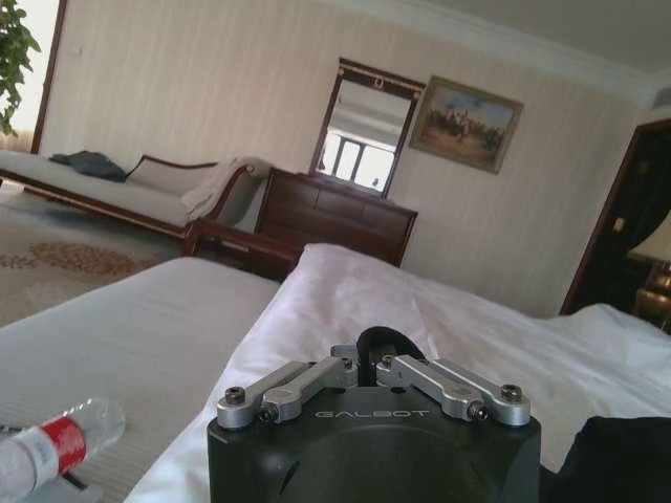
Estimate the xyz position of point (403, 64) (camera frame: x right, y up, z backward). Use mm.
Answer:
(535, 1592, -3393)

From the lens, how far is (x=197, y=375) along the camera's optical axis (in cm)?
78.6

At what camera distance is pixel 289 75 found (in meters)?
3.43

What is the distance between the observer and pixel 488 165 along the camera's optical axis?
137.42 inches

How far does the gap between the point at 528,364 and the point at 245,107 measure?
3.19 meters

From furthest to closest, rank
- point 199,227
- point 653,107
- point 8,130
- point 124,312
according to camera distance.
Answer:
point 8,130 → point 653,107 → point 199,227 → point 124,312

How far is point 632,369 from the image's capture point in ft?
4.09

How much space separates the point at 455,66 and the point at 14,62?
164.68 inches

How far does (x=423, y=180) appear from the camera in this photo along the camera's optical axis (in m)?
3.53

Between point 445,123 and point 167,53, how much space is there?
94.21 inches

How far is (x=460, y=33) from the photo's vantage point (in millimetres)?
3339

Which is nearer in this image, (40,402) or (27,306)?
(40,402)

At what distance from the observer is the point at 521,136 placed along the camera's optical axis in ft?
11.33

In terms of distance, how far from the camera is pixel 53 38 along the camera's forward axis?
342.5 cm

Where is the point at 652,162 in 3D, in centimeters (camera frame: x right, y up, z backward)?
(247.7, 74.5, -323.4)

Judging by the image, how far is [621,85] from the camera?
3362mm

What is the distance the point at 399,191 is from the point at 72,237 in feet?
8.20

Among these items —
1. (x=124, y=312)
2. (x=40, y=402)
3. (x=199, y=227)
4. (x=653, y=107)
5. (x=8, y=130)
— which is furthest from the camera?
(x=8, y=130)

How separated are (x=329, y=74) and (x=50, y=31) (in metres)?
2.35

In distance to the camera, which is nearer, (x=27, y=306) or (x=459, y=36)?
(x=27, y=306)

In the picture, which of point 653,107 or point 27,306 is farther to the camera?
point 653,107

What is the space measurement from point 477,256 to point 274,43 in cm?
249.0

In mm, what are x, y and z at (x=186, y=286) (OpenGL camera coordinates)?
(-460, -89, -1248)
